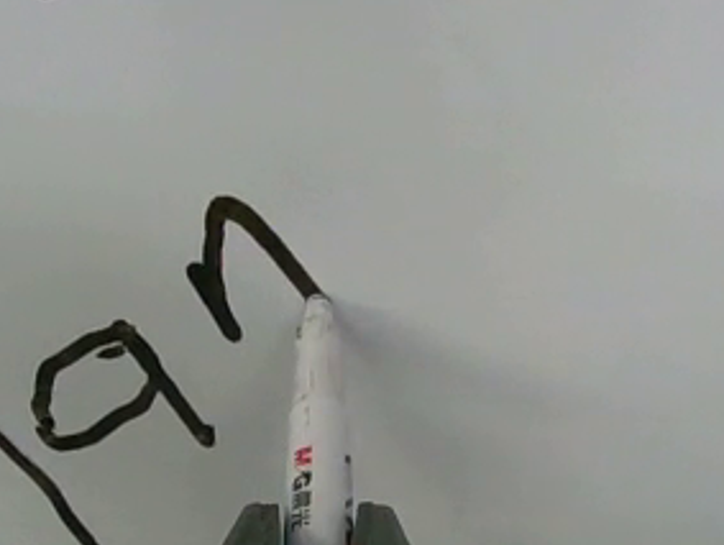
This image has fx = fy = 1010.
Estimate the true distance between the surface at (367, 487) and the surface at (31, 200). 3 inches.
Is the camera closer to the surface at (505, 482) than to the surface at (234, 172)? Nope.
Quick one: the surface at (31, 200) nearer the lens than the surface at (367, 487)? Yep.
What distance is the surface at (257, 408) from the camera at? 7 inches.
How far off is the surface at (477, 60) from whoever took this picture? 6 inches.
